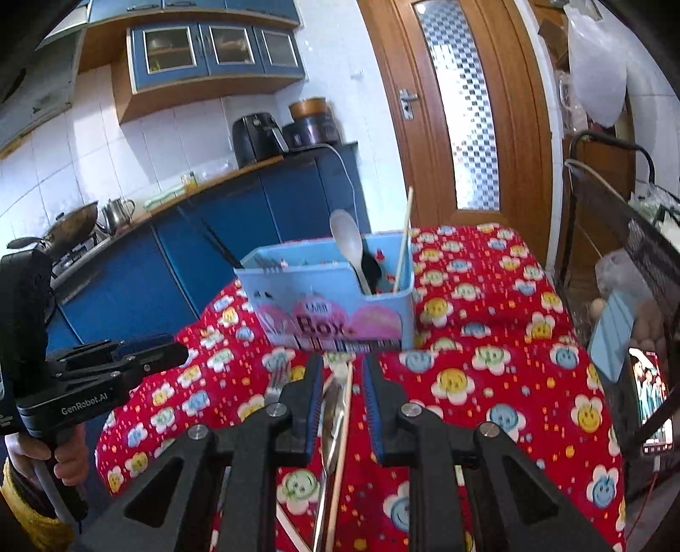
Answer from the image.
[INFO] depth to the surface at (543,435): 5.4 inches
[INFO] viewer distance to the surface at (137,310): 23.6 inches
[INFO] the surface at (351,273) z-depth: 8.9 inches
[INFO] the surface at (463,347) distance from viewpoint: 10.3 inches
